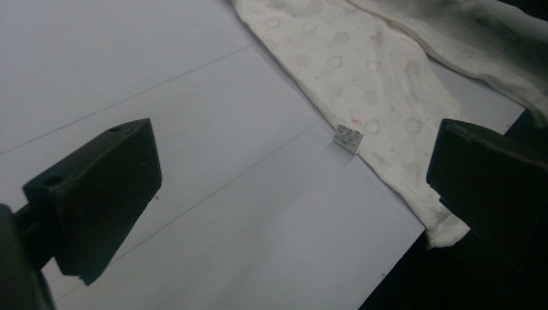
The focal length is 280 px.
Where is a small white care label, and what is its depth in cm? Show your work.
Pixel: (349, 137)
Edge pixels: (335, 134), (358, 143)
Size in the image = sqrt((358 - 335)^2 + (143 - 134)^2) = 25 px
Actual size ≈ 1.7 cm
Depth = focal length * actual size / size in the image = 280 * 1.7 / 25 = 19.0 cm
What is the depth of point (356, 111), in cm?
22.8
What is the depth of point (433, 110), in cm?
24.1
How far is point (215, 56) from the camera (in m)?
0.23
